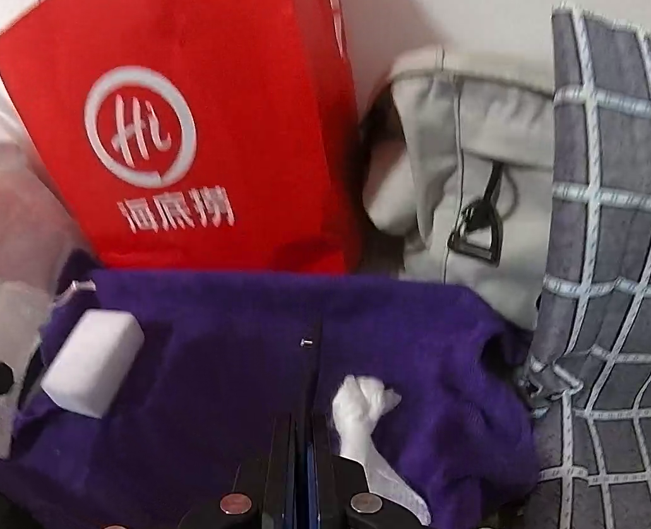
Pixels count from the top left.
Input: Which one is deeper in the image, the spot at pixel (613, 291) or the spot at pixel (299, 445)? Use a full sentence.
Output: Out of the spot at pixel (299, 445) and the spot at pixel (613, 291), the one further from the camera is the spot at pixel (613, 291).
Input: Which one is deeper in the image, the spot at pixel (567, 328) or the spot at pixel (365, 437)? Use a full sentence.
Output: Out of the spot at pixel (365, 437) and the spot at pixel (567, 328), the one further from the camera is the spot at pixel (365, 437).
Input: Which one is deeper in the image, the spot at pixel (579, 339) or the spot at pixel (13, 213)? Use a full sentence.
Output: Out of the spot at pixel (13, 213) and the spot at pixel (579, 339), the one further from the camera is the spot at pixel (13, 213).
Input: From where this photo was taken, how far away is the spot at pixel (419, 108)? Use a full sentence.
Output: From the lens, the spot at pixel (419, 108) is about 0.204 m away.
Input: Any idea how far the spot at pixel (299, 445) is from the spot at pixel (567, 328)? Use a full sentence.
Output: The straight-line distance between the spot at pixel (299, 445) and the spot at pixel (567, 328) is 0.137 m.
